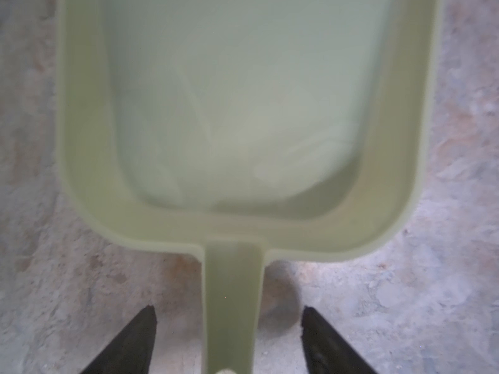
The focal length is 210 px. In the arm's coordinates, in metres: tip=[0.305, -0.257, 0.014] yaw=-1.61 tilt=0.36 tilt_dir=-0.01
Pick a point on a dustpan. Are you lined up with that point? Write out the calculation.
Dustpan: at (239, 109)
Going straight down, the gripper lands at: (226, 308)
Gap right in the image: about 0.007 m
Gap up in the image: about 0.084 m
Image right, in the arm's axes = (cos(yaw), sin(yaw)) = (cos(-1.61), sin(-1.61)) = (-0.039, -0.999)
Image up, in the arm's axes = (-sin(yaw), cos(yaw)) = (0.999, -0.039)
Move = gap right * image right + gap up * image up = 0.007 * (-0.039, -0.999) + 0.084 * (0.999, -0.039) = (0.084, -0.010) m
Target = tip + move = (0.305, -0.257) + (0.084, -0.010) = (0.389, -0.267) m
Length of the move = sqrt(0.084^2 + (-0.010)^2) = 0.085 m
Lined up (within 0.02 m)? 0.085 >= 0.02, so no
